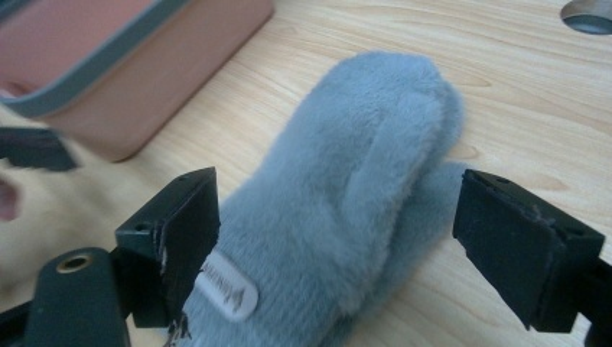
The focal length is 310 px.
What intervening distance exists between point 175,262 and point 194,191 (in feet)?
0.06

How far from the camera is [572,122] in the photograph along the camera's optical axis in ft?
0.68

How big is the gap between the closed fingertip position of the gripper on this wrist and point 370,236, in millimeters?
65

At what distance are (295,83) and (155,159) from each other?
0.14 m

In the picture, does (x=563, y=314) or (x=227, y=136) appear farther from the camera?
(x=227, y=136)

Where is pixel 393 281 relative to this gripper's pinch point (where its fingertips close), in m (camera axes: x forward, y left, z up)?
(0.061, -0.040, -0.053)

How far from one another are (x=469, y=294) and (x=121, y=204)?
25.7cm

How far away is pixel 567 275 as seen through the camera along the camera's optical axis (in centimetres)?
6.4

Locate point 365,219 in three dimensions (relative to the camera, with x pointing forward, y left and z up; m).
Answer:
(0.170, -0.033, -0.025)

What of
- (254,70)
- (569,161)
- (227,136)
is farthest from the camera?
(254,70)

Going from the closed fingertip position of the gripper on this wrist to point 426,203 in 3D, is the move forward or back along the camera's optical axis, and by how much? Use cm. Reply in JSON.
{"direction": "forward", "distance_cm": 7.4}

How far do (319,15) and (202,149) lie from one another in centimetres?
19.0

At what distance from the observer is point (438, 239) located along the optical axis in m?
0.19

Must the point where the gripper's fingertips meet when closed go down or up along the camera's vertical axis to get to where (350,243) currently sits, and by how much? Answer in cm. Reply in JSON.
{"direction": "down", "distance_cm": 3.0}

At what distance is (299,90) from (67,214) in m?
0.22

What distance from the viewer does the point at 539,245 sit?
6.8cm

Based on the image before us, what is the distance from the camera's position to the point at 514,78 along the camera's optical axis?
235 mm

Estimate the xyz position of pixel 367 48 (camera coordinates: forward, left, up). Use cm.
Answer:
(28.8, -5.7, 11.5)

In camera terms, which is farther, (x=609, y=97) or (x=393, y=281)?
(x=609, y=97)

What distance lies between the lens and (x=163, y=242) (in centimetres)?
6.6

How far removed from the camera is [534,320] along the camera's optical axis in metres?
0.07

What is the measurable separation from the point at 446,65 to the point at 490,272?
0.716 ft

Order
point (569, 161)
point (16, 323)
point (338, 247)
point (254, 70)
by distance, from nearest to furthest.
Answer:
point (16, 323)
point (338, 247)
point (569, 161)
point (254, 70)

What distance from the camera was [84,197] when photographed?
0.875ft

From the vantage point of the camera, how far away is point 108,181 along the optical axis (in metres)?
0.27

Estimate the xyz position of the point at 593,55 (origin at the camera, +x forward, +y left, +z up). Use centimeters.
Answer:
(23.1, -21.3, 8.7)

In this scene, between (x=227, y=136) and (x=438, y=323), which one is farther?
(x=227, y=136)
